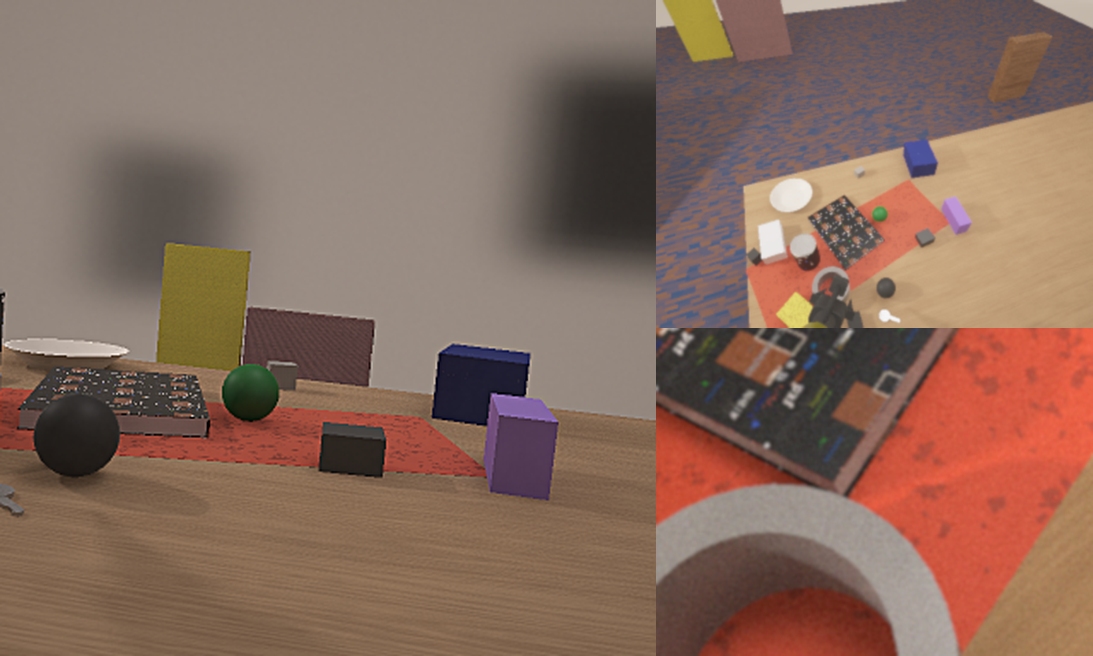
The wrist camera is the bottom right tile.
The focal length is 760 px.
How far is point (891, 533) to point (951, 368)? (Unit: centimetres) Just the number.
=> 10
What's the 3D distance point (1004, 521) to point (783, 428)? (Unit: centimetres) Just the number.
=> 8
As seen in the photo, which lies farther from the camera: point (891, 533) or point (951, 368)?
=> point (951, 368)
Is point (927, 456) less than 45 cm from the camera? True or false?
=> true
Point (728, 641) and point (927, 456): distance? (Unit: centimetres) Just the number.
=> 9
